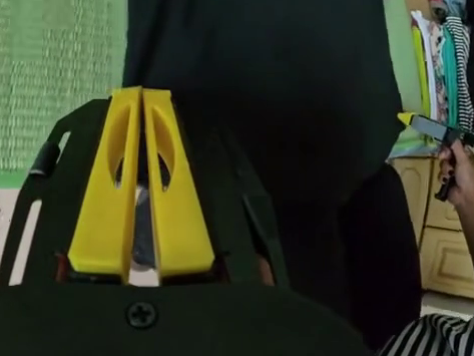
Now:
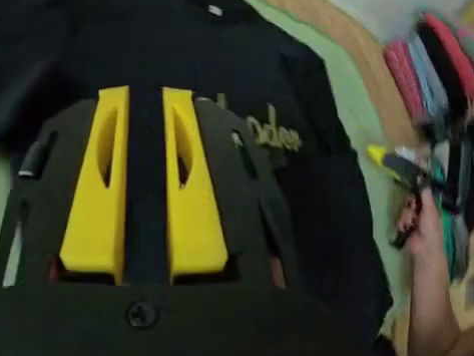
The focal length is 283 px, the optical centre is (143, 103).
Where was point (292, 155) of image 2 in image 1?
out of view
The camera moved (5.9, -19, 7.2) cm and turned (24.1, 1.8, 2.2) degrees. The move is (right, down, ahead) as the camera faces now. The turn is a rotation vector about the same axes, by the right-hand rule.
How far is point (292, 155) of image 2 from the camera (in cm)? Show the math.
In image 1: out of view, so can't triangulate
Depth ≈ 45.7 cm
